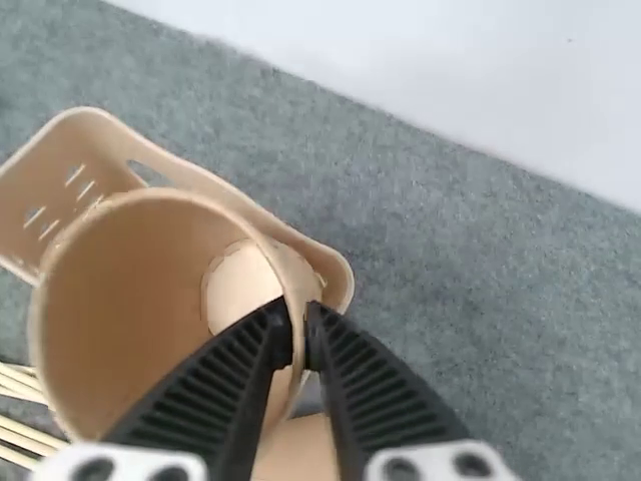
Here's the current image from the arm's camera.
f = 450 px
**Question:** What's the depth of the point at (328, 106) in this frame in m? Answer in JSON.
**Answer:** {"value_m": 0.420}

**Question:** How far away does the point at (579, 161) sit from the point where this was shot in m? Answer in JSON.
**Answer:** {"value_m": 0.392}

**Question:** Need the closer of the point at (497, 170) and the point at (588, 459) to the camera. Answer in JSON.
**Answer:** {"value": "point at (588, 459)"}

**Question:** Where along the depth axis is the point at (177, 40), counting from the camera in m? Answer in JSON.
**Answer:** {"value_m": 0.424}

